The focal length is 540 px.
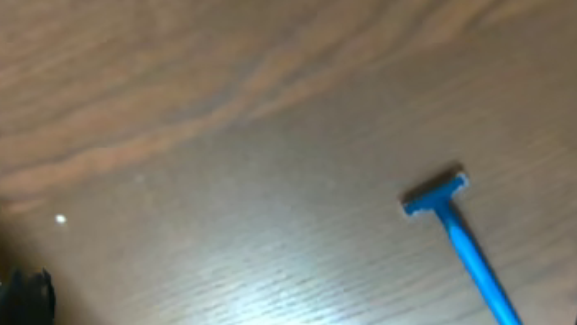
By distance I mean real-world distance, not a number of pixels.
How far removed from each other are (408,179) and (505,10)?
116mm

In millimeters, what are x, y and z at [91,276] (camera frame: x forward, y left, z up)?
(360, 129, -74)

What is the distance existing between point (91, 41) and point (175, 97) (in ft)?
0.208

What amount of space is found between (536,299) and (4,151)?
352 mm

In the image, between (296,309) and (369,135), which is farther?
(296,309)

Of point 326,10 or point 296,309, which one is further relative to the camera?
point 296,309

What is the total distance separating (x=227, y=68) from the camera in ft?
1.077

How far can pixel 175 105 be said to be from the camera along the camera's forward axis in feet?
1.101

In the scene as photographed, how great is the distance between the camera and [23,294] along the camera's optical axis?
3.57 inches

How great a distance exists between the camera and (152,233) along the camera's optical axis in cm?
35.1

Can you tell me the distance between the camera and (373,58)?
12.50 inches

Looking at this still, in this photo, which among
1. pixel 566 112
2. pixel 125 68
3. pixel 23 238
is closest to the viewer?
pixel 566 112

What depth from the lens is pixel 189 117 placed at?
0.336 m

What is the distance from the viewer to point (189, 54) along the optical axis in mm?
329

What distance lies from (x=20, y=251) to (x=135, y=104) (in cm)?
12.7

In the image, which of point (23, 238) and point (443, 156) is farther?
point (23, 238)

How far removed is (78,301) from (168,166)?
111mm

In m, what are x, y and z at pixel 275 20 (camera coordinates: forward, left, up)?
(0.320, 0.008, 0.087)

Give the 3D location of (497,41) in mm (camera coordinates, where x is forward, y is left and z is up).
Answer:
(308, -125, 72)

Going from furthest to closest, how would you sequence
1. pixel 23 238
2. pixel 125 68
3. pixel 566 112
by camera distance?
pixel 23 238
pixel 125 68
pixel 566 112

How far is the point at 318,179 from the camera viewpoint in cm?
33.3

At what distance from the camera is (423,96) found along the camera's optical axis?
12.51 inches

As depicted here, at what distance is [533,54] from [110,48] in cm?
25.8
